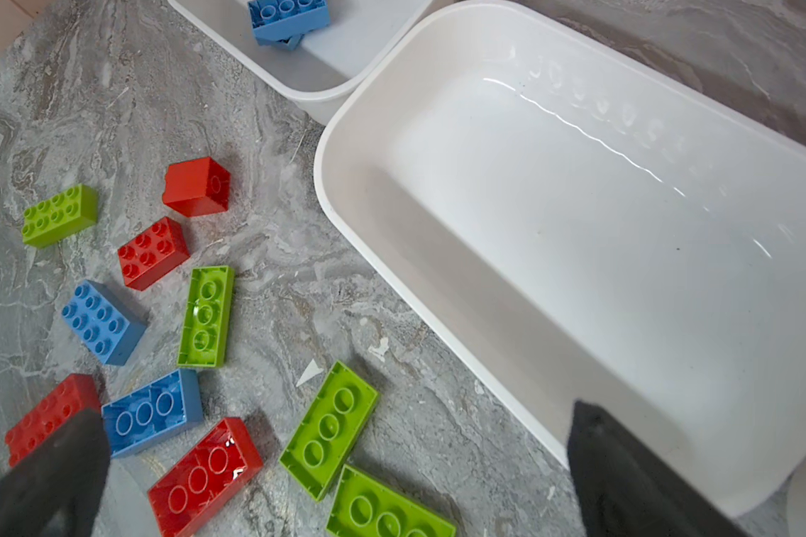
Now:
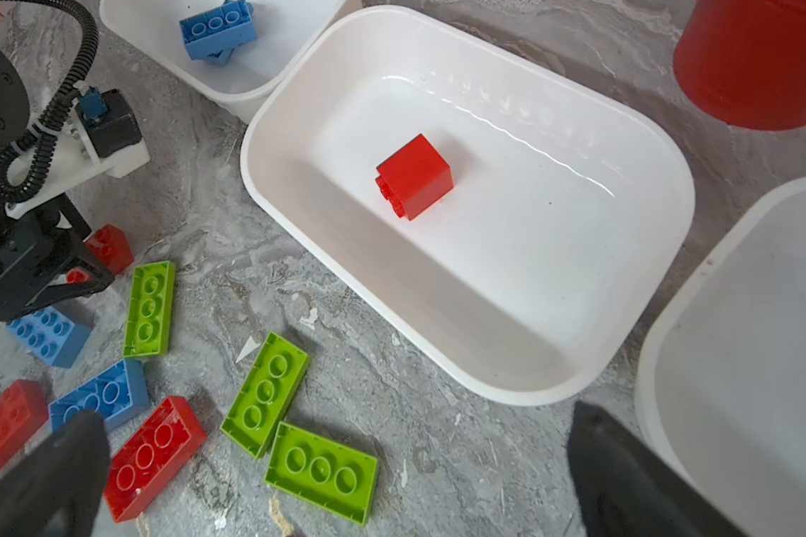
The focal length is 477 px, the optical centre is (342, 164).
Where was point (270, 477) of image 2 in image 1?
[332, 525]
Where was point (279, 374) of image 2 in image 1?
[345, 410]
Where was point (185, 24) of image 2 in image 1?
[253, 6]
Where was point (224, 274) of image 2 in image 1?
[286, 286]
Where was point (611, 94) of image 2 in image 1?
[762, 120]
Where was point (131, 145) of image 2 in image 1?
moved
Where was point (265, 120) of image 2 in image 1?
[343, 125]
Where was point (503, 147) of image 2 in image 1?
[618, 174]
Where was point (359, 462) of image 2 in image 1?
[433, 527]
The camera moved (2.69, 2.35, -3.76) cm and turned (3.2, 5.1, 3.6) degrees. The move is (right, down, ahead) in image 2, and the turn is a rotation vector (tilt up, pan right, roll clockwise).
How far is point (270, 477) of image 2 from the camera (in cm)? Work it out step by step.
In image 1: (332, 525)
Lens distortion: small, but non-square pixels can throw off triangulation
Depth by eye ~ 28.7 cm
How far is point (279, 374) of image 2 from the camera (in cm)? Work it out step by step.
In image 1: (345, 410)
Lens distortion: small, but non-square pixels can throw off triangulation
Depth by eye ~ 31.4 cm
